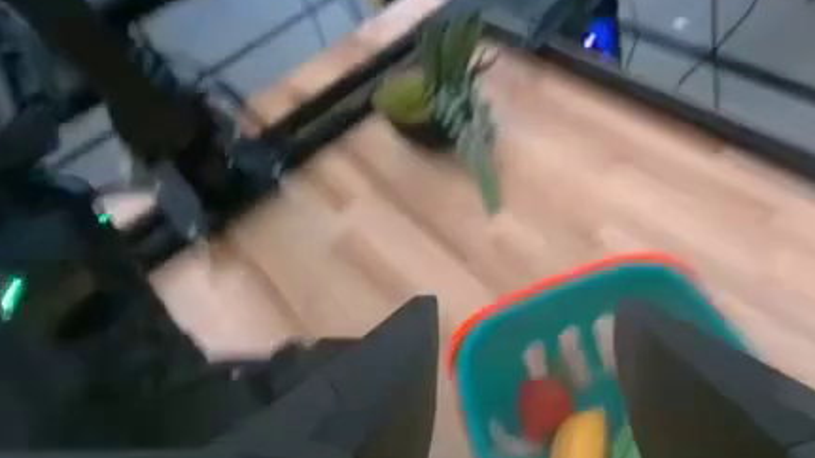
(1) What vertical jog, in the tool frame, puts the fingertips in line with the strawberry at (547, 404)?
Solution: Down by 21.2 centimetres
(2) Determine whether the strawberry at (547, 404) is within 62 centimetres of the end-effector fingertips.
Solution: Yes
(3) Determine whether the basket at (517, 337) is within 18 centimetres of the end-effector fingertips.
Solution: No
